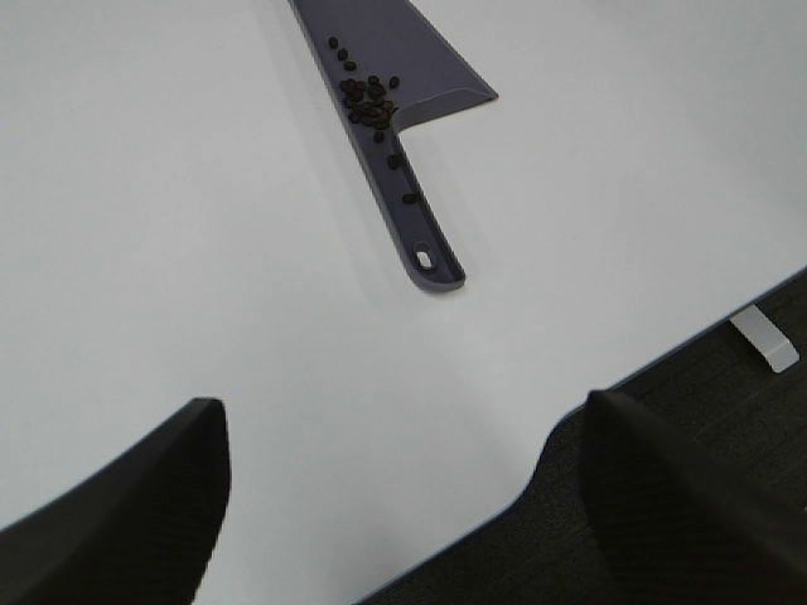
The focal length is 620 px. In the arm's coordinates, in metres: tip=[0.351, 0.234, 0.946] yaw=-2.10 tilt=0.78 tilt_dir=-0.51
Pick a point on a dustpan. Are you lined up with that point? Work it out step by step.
Dustpan: at (404, 63)
Going straight down, the gripper lands at: (398, 511)
Gap right in the image ≈ 0.002 m
Gap up in the image ≈ 0.307 m
Image right, in the arm's axes = (cos(yaw), sin(yaw)) = (cos(-2.10), sin(-2.10)) = (-0.505, -0.863)
Image up, in the arm's axes = (-sin(yaw), cos(yaw)) = (0.863, -0.505)
Move = gap right · image right + gap up · image up = 0.002 · (-0.505, -0.863) + 0.307 · (0.863, -0.505) = (0.264, -0.157) m
New position = tip + move = (0.351, 0.234) + (0.264, -0.157) = (0.615, 0.077) m
Length of the move = √(0.264² + (-0.157)²) = 0.307 m
Lined up (within 0.02 m)? 0.307 ≥ 0.02, so no
